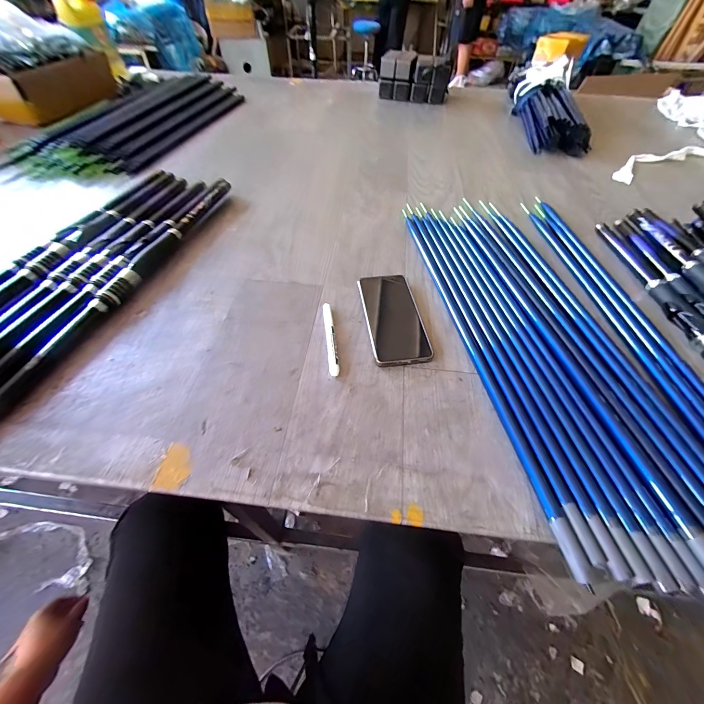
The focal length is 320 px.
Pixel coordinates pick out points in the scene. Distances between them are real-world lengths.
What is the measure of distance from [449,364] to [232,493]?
0.28 metres

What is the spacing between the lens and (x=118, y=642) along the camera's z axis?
37.5cm

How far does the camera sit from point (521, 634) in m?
0.83

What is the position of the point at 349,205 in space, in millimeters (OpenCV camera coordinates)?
(-4, -298, 646)

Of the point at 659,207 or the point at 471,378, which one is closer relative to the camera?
the point at 471,378

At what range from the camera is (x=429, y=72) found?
100.8cm

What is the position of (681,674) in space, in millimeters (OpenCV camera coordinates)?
(824, 807, 794)

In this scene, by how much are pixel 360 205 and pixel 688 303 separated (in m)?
0.56

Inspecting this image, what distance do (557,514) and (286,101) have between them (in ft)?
4.11

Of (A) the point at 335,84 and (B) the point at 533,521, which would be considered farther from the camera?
(A) the point at 335,84

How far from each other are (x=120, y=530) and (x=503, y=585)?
0.97 m

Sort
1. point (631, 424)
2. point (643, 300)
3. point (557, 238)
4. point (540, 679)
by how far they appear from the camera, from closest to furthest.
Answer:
point (631, 424) → point (643, 300) → point (557, 238) → point (540, 679)

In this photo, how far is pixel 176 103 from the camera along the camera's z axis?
2.998 feet

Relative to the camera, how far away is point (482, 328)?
17.36 inches

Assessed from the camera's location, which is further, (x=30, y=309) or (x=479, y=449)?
(x=30, y=309)

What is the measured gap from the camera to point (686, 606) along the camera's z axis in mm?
877

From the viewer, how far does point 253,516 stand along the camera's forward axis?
0.77 meters

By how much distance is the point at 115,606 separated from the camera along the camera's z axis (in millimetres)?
388

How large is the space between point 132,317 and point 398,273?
1.307 feet

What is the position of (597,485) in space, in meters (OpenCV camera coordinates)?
(0.238, 0.130, 0.308)

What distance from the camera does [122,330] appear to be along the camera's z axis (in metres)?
0.43

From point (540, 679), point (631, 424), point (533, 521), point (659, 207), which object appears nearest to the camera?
point (533, 521)

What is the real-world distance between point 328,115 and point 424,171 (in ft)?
1.51
